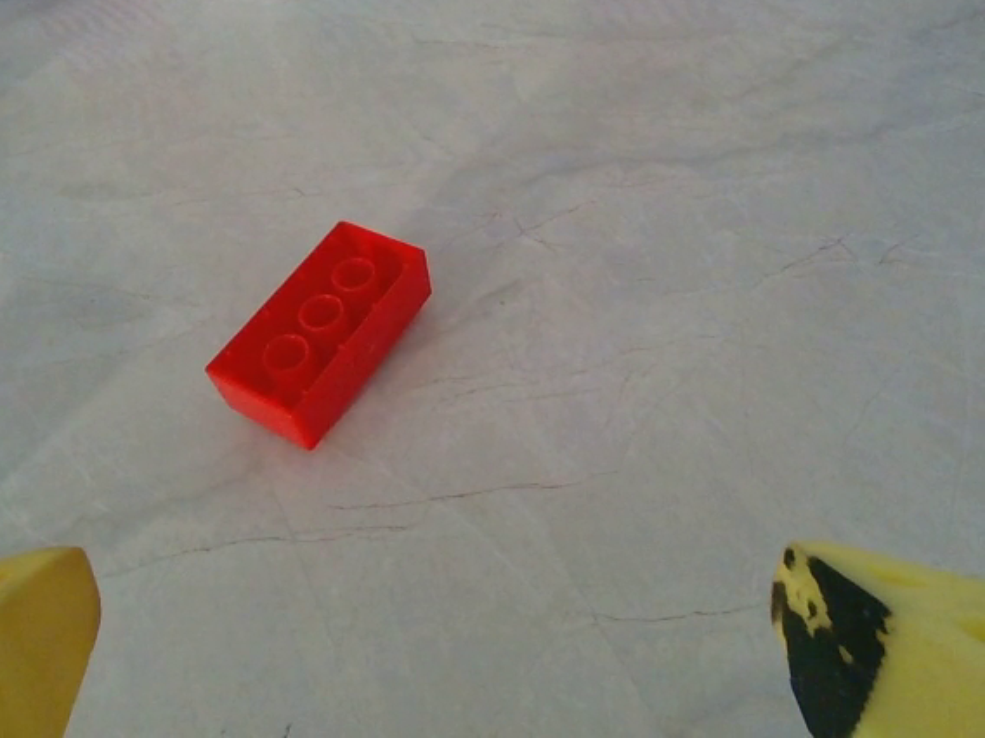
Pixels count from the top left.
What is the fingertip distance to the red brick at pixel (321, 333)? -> Estimated at 100 millimetres.
